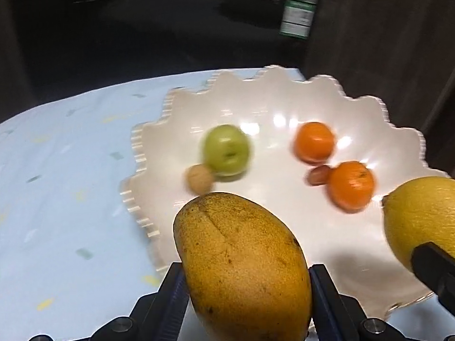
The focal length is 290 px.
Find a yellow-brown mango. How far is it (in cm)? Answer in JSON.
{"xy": [244, 275], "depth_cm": 9.6}
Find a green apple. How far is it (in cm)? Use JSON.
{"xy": [227, 151], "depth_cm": 25.7}
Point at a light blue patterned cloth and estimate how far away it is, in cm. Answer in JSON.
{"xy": [28, 215], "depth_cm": 22.9}
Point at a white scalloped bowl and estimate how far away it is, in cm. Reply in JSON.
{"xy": [399, 138], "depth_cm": 28.3}
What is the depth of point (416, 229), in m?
0.118
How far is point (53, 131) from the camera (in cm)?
30.1
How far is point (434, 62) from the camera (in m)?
0.444
